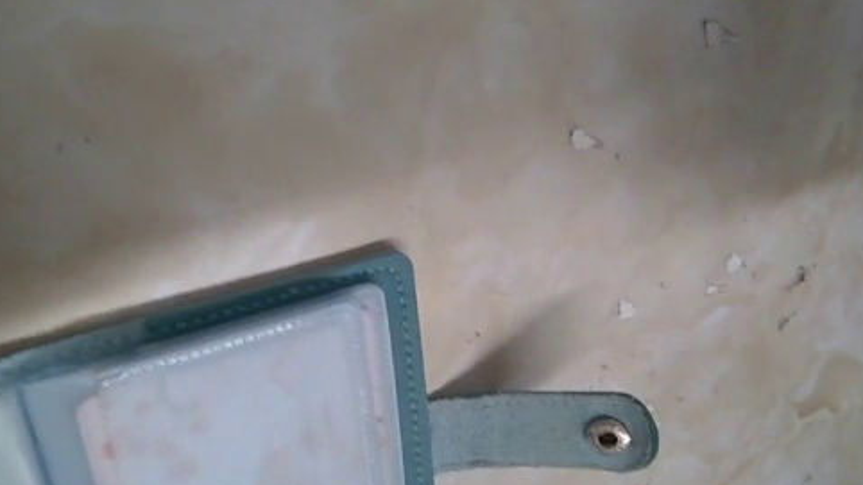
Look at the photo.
What would the strap at column 502, row 430 measure tip to tip? A rough figure will do. Use a full sentence.

The estimate for the length of the strap at column 502, row 430 is 0.05 m.

I'd like the distance from the camera to the strap at column 502, row 430. A rough figure will do. Use a full sentence.

Measured from the camera, the strap at column 502, row 430 is 0.18 m away.

